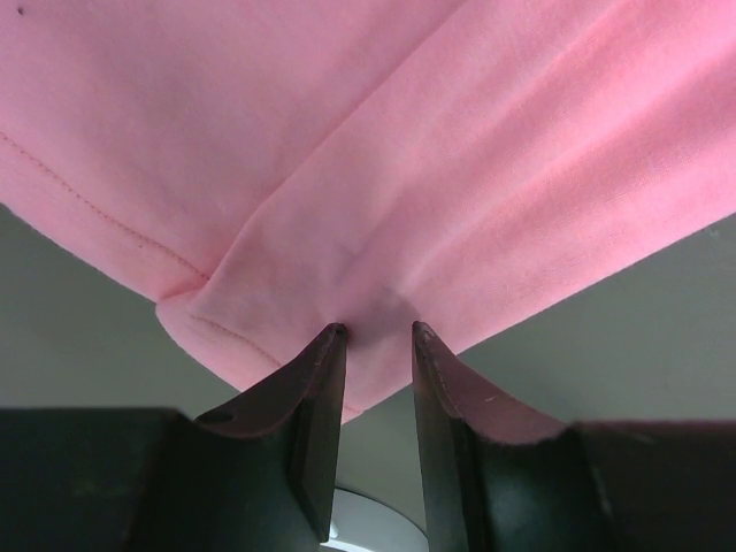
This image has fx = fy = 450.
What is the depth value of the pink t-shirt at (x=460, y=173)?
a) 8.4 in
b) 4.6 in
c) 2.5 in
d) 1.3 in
b
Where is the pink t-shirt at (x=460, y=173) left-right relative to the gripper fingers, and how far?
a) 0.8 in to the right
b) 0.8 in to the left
a
